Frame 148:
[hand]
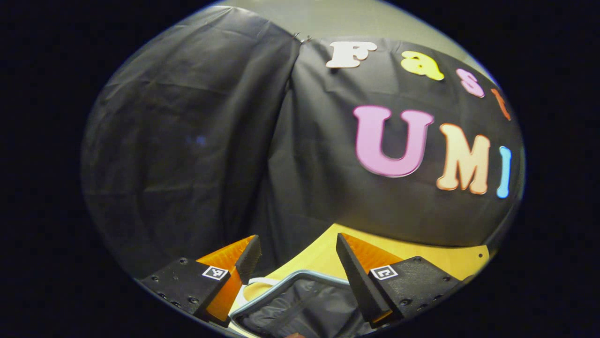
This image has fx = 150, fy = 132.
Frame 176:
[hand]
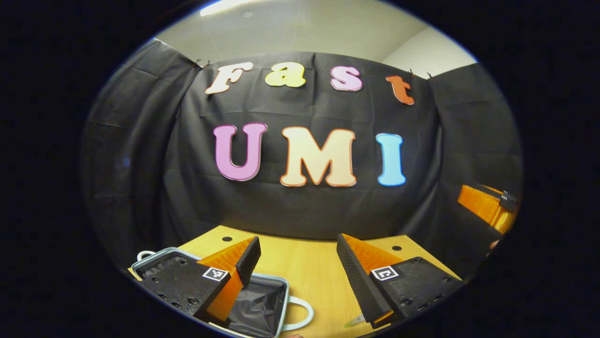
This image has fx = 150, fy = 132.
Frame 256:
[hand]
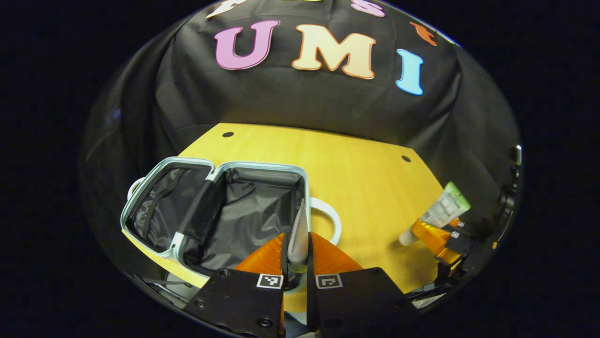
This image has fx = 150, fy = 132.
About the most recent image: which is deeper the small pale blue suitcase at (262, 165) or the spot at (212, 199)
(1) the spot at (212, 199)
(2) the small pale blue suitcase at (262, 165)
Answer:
(2) the small pale blue suitcase at (262, 165)
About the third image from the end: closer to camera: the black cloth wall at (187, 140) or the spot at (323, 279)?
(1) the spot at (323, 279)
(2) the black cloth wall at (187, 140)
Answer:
(1) the spot at (323, 279)
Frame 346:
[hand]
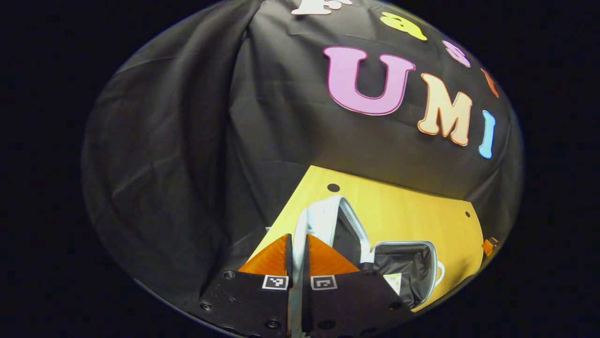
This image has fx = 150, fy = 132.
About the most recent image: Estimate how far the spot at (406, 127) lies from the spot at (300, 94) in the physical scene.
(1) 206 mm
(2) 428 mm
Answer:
(2) 428 mm
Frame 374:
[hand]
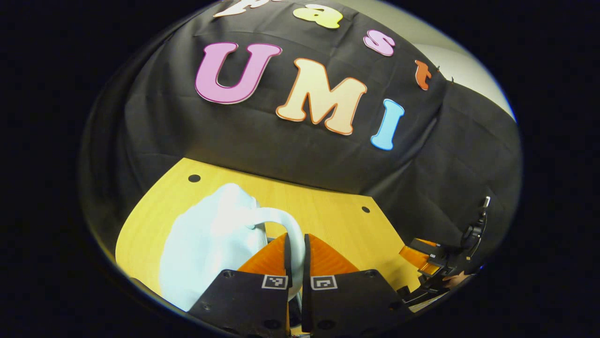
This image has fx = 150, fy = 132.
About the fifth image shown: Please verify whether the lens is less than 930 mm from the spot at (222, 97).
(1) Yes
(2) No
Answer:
(1) Yes
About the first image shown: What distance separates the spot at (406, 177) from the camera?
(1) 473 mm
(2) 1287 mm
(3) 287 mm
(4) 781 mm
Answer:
(1) 473 mm
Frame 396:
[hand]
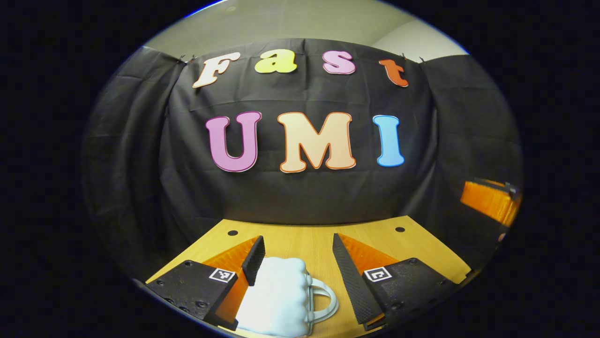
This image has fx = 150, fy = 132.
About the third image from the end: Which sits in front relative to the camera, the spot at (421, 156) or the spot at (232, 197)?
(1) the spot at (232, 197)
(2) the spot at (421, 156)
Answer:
(2) the spot at (421, 156)
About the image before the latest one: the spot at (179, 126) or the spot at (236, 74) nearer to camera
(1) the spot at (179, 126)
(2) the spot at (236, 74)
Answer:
(2) the spot at (236, 74)
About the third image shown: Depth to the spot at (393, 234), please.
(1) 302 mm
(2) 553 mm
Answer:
(1) 302 mm
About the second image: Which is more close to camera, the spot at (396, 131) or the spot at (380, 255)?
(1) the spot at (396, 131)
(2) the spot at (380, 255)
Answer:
(2) the spot at (380, 255)
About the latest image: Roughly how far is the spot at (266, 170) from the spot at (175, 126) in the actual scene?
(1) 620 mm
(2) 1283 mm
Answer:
(1) 620 mm
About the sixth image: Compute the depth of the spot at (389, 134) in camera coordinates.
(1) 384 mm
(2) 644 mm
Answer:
(2) 644 mm
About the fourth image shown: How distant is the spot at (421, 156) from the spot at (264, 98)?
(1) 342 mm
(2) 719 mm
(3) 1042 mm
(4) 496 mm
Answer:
(2) 719 mm
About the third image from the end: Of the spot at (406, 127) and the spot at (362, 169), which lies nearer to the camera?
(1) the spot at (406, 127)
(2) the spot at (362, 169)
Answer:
(1) the spot at (406, 127)
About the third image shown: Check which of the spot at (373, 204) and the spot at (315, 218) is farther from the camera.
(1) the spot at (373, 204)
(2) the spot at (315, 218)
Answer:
(1) the spot at (373, 204)
